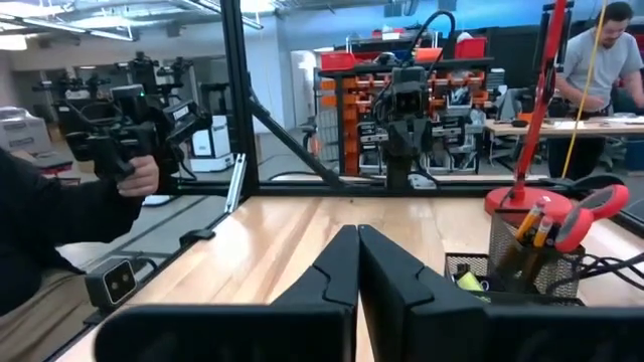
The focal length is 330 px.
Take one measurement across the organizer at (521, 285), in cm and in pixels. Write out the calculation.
Actual span ≈ 15.0 cm
Opposite edges: (446, 255), (582, 258)
Span in pixels = √((582 - 446)² + (258 - 255)²) = 136 px
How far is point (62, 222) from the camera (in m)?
0.52
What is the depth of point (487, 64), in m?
1.97
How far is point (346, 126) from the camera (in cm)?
245.5
